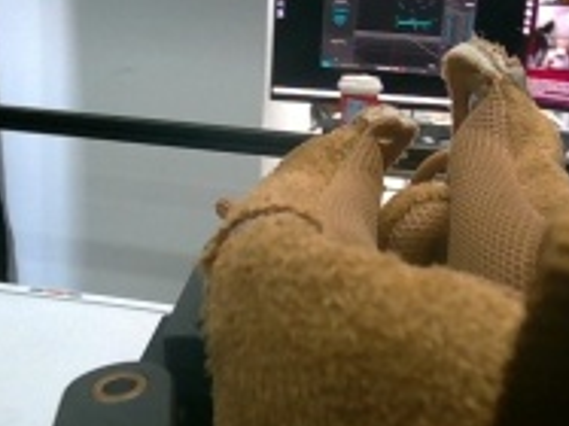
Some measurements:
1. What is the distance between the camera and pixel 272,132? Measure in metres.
1.110 metres
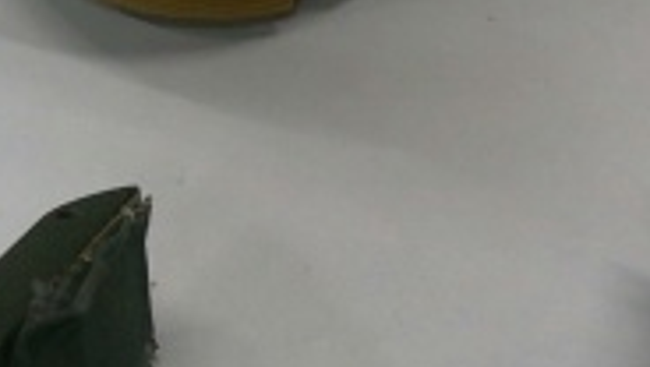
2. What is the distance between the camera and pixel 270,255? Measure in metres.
0.112 metres
